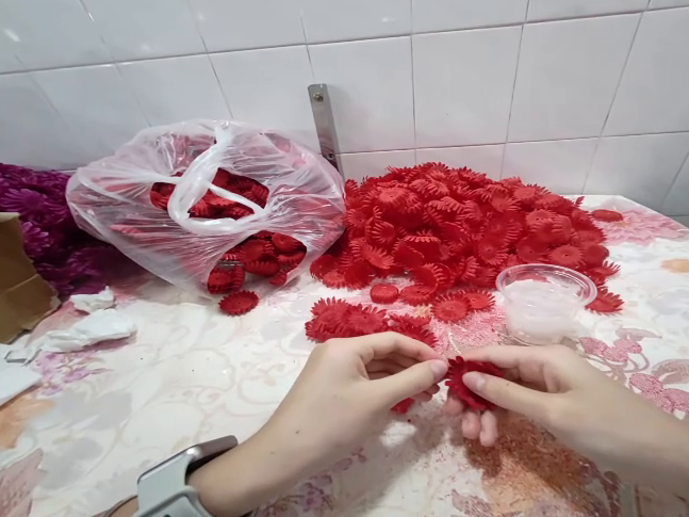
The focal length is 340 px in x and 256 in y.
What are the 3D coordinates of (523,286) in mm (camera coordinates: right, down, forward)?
(151, 32, 274)

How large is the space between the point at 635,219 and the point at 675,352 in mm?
318

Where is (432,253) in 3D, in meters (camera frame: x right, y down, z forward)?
(0.102, -0.008, 0.377)

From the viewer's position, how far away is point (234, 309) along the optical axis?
0.378m

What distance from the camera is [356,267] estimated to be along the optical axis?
0.388 m

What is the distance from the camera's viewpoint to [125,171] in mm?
391

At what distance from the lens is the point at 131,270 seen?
0.485 meters

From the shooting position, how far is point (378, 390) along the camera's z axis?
0.581 ft

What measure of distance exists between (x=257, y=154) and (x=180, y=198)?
13.5 centimetres

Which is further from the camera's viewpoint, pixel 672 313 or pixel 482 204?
pixel 482 204

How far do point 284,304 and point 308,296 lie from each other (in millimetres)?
28

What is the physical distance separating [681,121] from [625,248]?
323 mm

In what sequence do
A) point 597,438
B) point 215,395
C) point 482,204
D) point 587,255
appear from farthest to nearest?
point 482,204 → point 587,255 → point 215,395 → point 597,438

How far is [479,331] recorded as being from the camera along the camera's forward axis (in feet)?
0.978

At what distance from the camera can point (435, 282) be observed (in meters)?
0.334

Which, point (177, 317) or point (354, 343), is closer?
point (354, 343)

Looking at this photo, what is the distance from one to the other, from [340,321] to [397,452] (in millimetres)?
128

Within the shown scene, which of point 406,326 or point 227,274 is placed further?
point 227,274

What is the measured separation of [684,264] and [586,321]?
0.184 meters

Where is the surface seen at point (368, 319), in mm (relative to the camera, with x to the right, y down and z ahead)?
(22, 71, 297)

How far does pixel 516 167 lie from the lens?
557 mm

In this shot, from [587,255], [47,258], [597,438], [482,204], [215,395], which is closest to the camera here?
[597,438]

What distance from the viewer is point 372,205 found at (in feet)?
1.267
